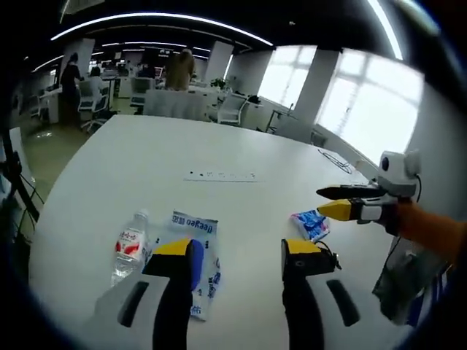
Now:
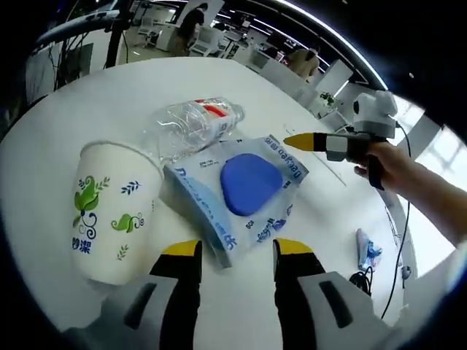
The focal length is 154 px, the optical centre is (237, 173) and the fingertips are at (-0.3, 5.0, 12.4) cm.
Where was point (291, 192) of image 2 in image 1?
[213, 248]
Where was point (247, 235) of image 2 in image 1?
[203, 299]
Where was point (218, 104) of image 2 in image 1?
[130, 240]
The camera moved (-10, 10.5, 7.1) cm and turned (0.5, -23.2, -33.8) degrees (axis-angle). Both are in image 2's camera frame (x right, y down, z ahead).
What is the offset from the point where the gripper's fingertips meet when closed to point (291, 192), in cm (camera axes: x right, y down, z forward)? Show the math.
Match in image 1: (213, 248)
Lens distortion: too large to triangulate
Depth by eye ≈ 22.8 cm
Right of the camera ≈ 8.3 cm
Down from the camera ≈ 3.1 cm
From the fingertips = (right, down, depth) - fingertips = (8.3, 3.1, 22.8) - (-0.3, 5.0, 12.4) = (8.6, -1.9, 10.4) cm
Between the fingers? no
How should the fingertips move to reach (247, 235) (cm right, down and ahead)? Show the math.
Match in image 1: (203, 299)
Lens distortion: too large to triangulate
Depth by eye ≈ 14.8 cm
Right of the camera ≈ 1.0 cm
Down from the camera ≈ 6.3 cm
From the fingertips = (right, down, depth) - fingertips = (1.0, 6.3, 14.8) - (-0.3, 5.0, 12.4) = (1.3, 1.3, 2.4) cm
Between the fingers? no
